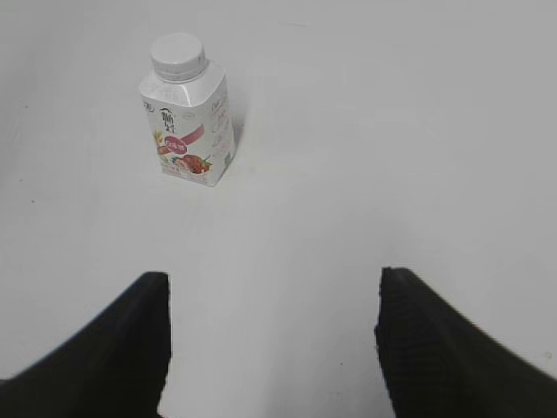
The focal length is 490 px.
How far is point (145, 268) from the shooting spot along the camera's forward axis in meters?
0.389

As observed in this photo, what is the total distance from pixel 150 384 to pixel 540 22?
60.6cm

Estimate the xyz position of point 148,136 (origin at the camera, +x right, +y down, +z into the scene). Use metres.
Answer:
(-0.125, -0.070, 0.475)

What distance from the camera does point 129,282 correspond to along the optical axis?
0.382 meters

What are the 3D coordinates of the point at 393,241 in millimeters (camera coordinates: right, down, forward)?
(92, 26, 396)

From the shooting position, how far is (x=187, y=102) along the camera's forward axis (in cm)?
36.1

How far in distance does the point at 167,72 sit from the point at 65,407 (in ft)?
1.033

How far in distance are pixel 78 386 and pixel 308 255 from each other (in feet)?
1.058

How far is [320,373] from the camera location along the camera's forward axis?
13.24 inches

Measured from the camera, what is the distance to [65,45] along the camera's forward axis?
0.563m

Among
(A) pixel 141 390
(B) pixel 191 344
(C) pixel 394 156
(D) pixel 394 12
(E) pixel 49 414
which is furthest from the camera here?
(D) pixel 394 12

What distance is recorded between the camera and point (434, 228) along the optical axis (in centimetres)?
40.3

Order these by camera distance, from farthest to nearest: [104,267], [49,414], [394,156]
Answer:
[394,156] > [104,267] > [49,414]

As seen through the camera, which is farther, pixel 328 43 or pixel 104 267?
pixel 328 43

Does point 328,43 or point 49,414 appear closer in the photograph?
point 49,414

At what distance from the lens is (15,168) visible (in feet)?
1.492

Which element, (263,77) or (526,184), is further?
(263,77)

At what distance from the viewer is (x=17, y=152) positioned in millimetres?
467

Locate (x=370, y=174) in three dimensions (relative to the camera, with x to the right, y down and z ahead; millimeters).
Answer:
(82, -31, 439)

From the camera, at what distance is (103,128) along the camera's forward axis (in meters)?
0.483

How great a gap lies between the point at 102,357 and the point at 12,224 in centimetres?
38.8

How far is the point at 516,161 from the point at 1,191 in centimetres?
45.4

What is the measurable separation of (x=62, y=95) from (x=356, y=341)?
383mm
